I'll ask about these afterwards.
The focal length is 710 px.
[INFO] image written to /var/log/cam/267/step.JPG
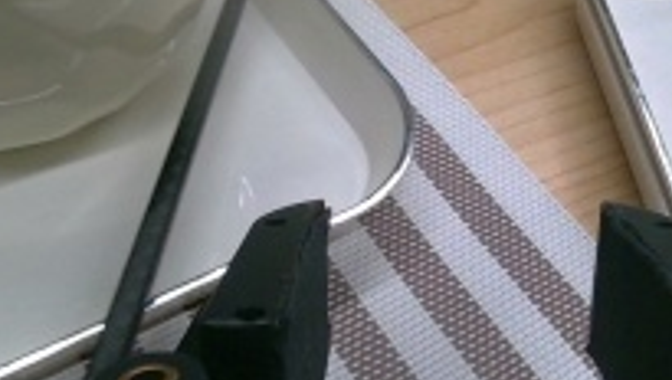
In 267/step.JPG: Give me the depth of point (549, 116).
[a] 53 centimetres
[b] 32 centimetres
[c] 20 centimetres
c
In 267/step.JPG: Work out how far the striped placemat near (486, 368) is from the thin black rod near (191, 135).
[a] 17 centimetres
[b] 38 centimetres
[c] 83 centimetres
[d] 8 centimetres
d
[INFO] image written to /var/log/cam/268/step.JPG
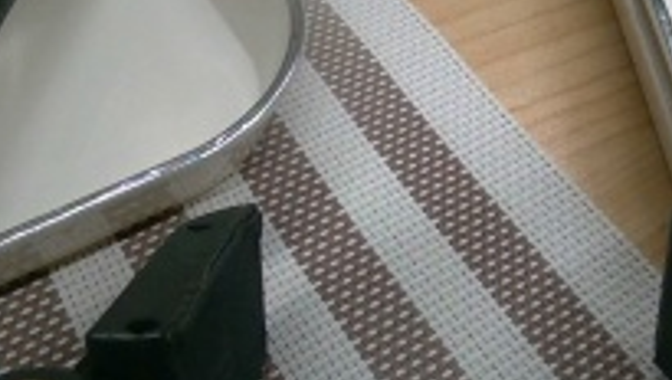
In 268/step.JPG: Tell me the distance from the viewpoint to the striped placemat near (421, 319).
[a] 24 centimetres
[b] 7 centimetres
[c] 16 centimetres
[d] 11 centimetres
d
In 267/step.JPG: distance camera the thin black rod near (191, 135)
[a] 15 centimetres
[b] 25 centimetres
a
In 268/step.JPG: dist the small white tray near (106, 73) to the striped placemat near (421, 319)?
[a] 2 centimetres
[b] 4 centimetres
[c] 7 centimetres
c
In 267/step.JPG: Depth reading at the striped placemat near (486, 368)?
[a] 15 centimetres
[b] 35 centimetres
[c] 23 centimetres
a
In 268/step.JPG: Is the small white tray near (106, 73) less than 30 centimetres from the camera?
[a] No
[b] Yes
b
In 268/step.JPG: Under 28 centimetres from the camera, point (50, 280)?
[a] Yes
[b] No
a
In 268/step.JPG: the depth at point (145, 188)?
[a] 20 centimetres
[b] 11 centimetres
b
